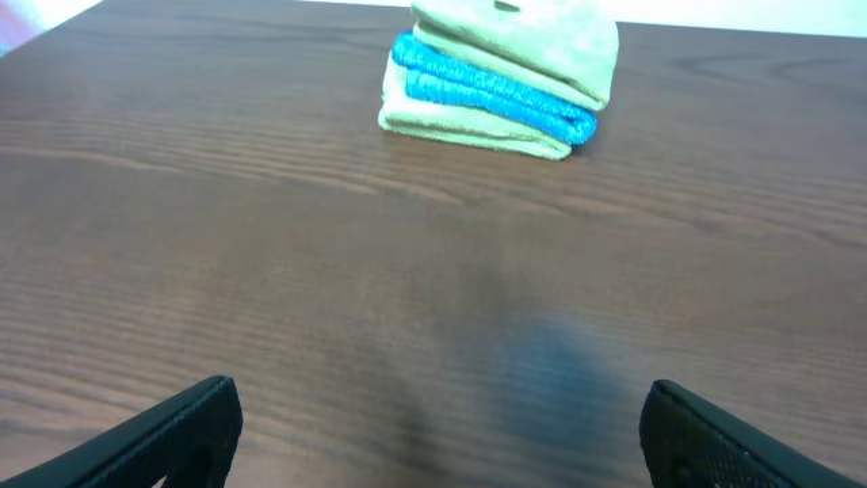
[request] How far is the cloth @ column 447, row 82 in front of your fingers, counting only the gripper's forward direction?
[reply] 270 mm
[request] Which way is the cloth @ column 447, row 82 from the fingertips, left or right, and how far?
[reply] 8 mm to the right
